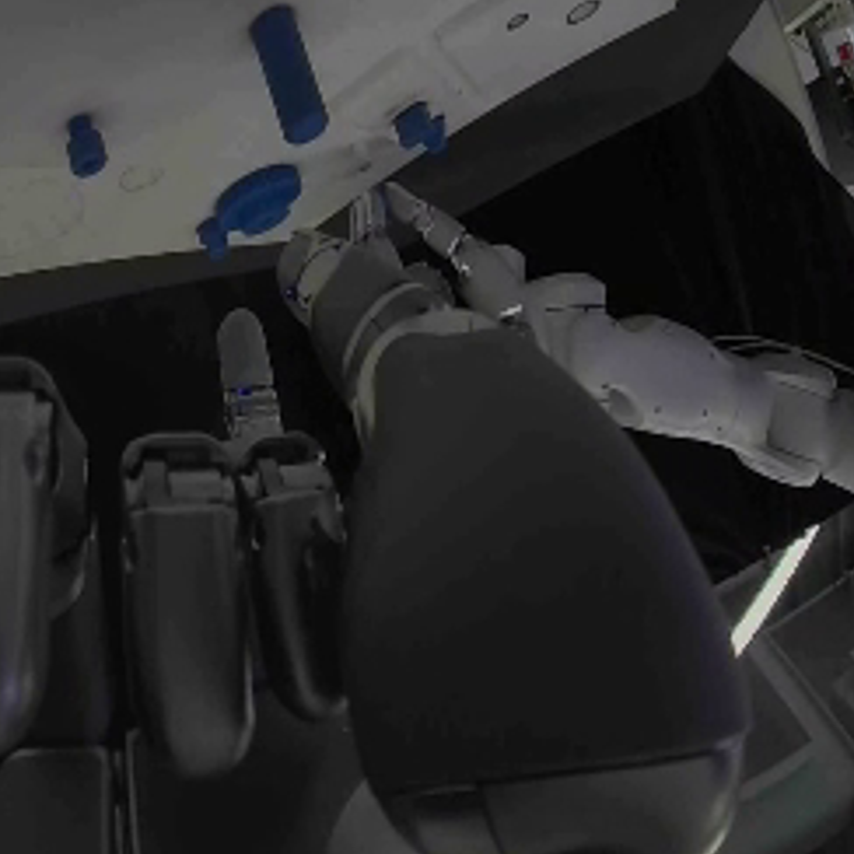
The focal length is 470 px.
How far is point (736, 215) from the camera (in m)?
1.04
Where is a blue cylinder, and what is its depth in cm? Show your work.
Location: (299, 106)
Opposite edges: (268, 13), (310, 139)
Span in pixels = sqrt((310 - 268)**2 + (139 - 13)**2) = 133 px
Physical span ~ 4.0 cm
Depth = focal length * physical span / span in pixels = 470 * 4.0 / 133 = 14.1 cm
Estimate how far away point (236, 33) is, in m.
0.14
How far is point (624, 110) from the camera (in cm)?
52.5
